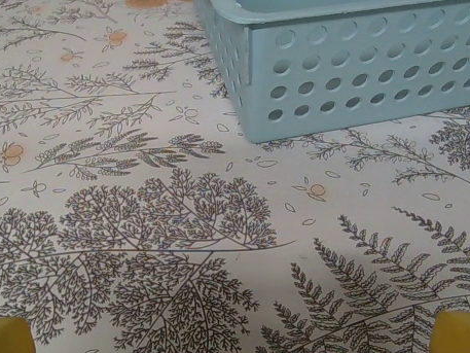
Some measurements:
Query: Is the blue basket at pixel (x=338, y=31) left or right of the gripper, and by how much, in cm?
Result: 5.0 right
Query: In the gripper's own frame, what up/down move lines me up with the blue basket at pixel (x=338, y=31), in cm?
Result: 5.6 up
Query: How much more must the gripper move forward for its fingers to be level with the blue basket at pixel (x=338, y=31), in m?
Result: 0.122
